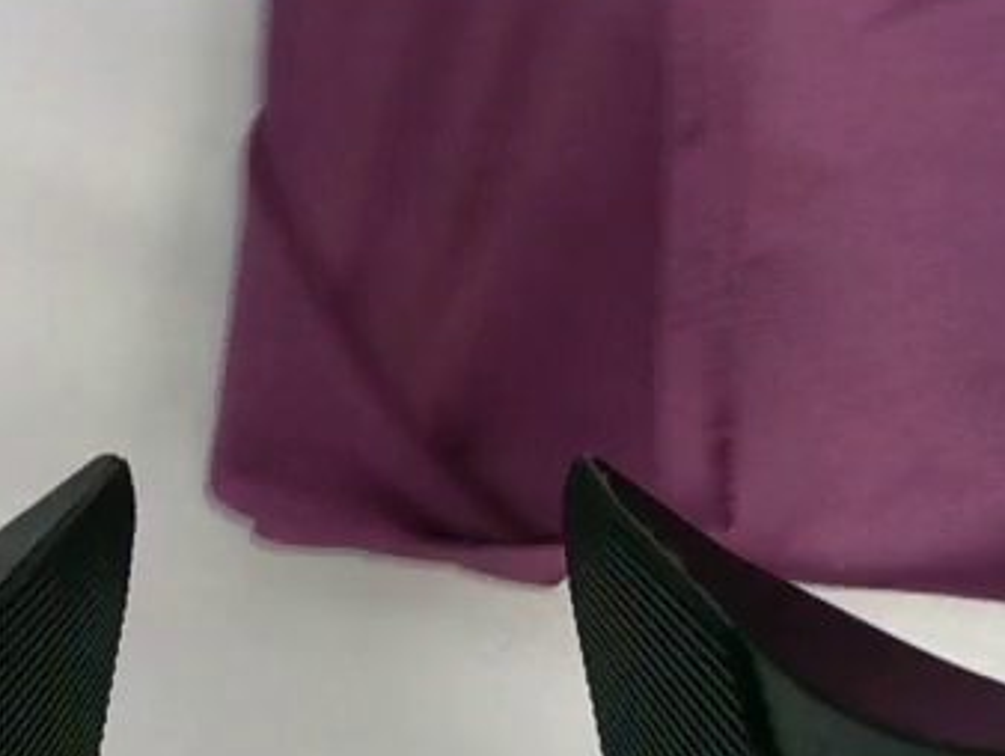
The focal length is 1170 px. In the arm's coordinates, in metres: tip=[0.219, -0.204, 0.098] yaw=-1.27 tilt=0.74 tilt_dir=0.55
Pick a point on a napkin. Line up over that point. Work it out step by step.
Napkin: at (726, 78)
Spot straight below the gripper: (438, 378)
Offset right in the picture ≈ 0.051 m
Offset up in the picture ≈ 0.055 m
Picture right, in the arm's axes = (cos(yaw), sin(yaw)) = (cos(-1.27), sin(-1.27)) = (0.296, -0.955)
Picture up, in the arm's axes = (-sin(yaw), cos(yaw)) = (0.955, 0.296)
Move = offset right × picture right + offset up × picture up = 0.051 × (0.296, -0.955) + 0.055 × (0.955, 0.296) = (0.068, -0.032) m
Target = tip + move = (0.219, -0.204) + (0.068, -0.032) = (0.287, -0.236) m
Length of the move = √(0.068² + (-0.032)²) = 0.075 m
Lined up before moving (within 0.02 m)? 0.075 ≥ 0.02, so no
